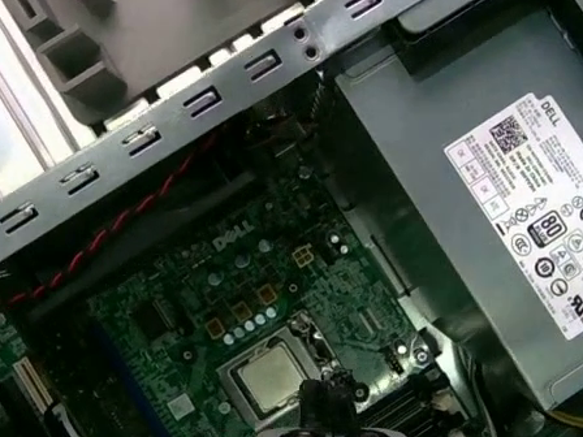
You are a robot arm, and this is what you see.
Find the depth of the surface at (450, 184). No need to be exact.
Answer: 175 millimetres.
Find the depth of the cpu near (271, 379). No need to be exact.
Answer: 310 millimetres.
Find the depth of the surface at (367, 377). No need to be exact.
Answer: 317 millimetres.
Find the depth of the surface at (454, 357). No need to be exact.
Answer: 326 millimetres.
